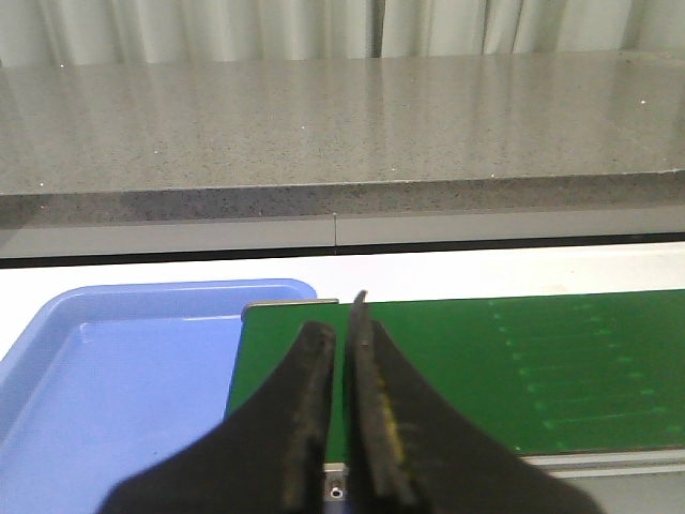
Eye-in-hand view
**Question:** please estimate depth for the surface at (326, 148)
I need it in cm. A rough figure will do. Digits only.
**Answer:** 68

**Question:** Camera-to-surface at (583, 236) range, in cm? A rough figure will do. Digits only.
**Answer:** 64

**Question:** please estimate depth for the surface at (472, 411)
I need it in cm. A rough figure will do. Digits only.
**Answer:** 34

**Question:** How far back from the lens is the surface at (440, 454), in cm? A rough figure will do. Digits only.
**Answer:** 7

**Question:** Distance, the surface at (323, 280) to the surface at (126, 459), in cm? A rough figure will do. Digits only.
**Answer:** 27

